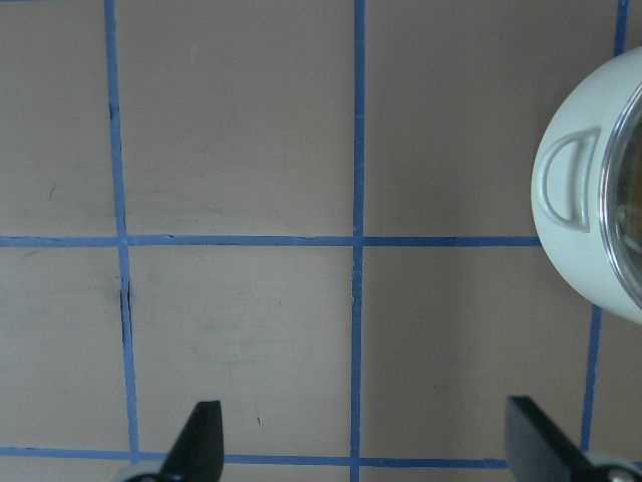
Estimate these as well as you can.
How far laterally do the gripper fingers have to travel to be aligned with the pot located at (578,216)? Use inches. 7 in to the right
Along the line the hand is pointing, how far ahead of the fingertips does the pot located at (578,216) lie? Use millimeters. 181 mm
